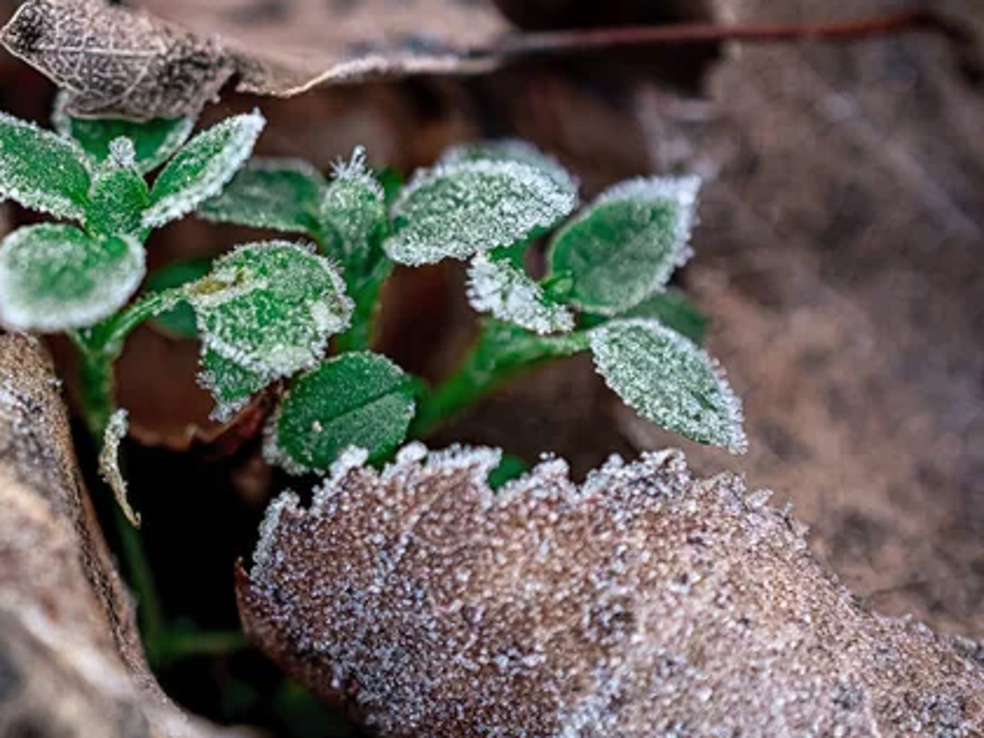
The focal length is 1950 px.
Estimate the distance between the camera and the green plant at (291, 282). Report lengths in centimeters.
9.5 cm
